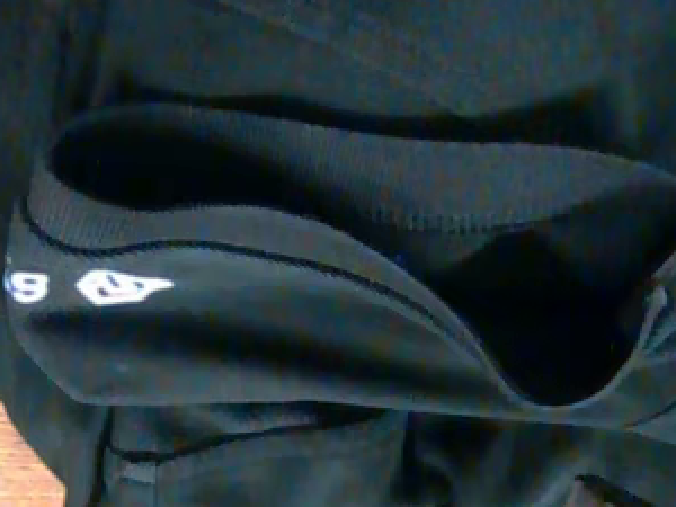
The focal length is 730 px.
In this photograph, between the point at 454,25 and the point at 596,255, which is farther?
the point at 596,255

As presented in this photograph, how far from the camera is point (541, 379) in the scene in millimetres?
200

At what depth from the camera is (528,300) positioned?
206 mm

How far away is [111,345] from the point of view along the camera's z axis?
0.575 feet

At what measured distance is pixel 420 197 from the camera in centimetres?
18.7

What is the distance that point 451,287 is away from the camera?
19.8cm

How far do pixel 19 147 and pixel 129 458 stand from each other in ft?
0.29

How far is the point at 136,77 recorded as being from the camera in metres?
0.16

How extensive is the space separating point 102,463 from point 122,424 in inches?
0.55

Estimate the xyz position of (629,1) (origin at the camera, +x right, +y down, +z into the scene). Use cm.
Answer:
(6.8, -6.0, 18.6)

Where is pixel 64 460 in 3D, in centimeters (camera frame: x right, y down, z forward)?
(-7.4, 5.6, 18.9)

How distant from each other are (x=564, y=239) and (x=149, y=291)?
0.11 meters

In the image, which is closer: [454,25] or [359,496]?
[454,25]

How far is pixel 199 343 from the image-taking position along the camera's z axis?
18.1 cm

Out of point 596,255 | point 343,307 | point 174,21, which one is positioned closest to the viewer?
point 174,21

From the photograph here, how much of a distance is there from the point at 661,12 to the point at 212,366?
0.452 feet

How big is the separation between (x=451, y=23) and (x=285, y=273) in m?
0.07

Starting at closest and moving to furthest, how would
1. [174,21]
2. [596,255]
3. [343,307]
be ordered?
1. [174,21]
2. [343,307]
3. [596,255]

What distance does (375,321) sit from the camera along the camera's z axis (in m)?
0.18

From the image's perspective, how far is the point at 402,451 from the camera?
0.689 feet

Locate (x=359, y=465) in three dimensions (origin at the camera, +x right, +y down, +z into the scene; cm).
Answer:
(0.5, 5.9, 20.6)

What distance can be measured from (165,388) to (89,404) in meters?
0.02

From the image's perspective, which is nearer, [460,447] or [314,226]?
[314,226]
